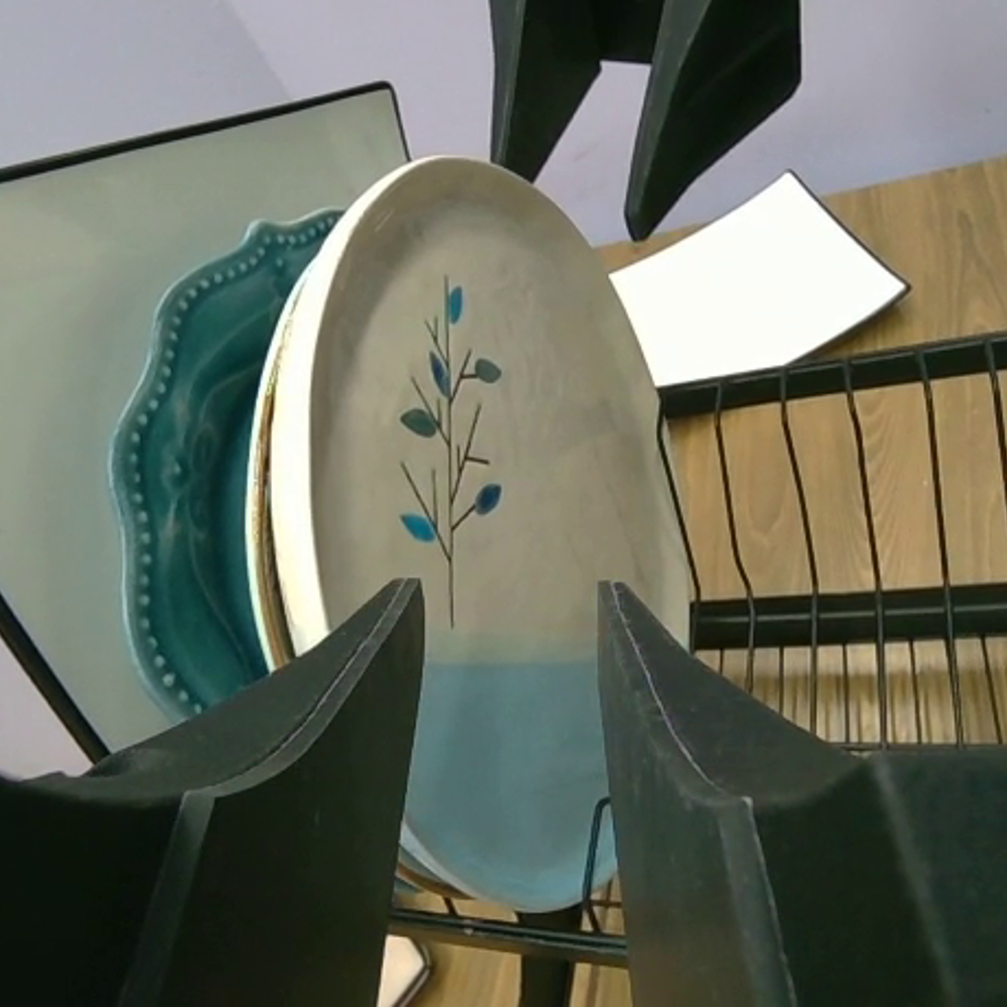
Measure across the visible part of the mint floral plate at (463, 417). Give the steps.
Physical size ≈ 18.8 cm
Edge pixels: (410, 164), (541, 910)
Apparent size = √((541 - 410)² + (910 - 164)²) = 757 px
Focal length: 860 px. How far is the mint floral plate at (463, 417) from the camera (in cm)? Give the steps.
Depth = focal length · physical size / apparent size = 860 · 18.8 / 757 = 21.4 cm
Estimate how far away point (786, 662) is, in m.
0.498
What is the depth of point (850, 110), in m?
0.764
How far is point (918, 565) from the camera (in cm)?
51.6
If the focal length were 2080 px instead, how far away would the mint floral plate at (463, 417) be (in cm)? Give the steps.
Depth = focal length · physical size / apparent size = 2080 · 18.8 / 757 = 51.7 cm
